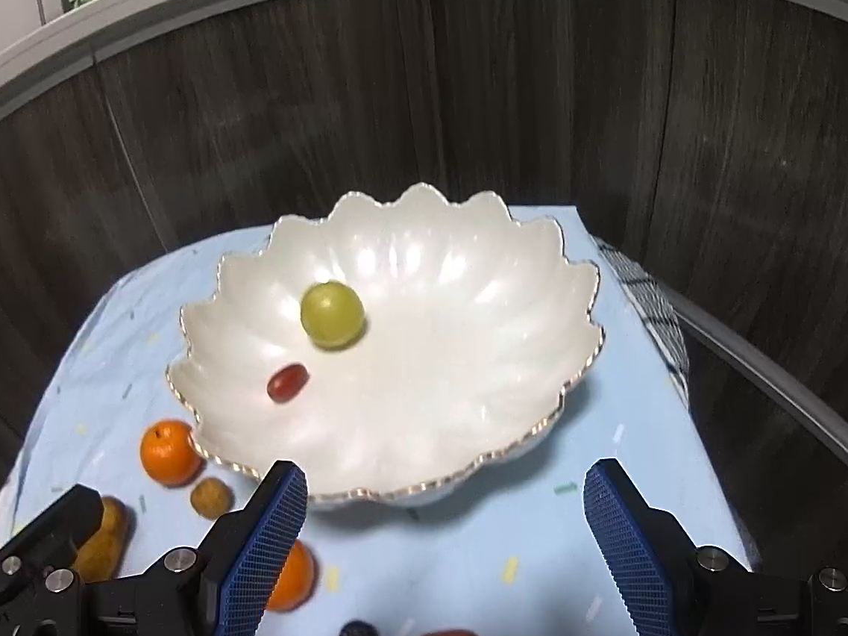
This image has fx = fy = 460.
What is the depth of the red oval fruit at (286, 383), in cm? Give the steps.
Actual size ~ 3.2 cm
Edges: (271, 399), (303, 366)
Size in pixels = sqrt((303 - 271)**2 + (399 - 366)**2) = 46 px
Depth = focal length * actual size / size in pixels = 460 * 3.2 / 46 = 32.0 cm
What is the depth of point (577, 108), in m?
0.42
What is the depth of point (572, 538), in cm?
22.7
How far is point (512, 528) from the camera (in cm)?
23.7
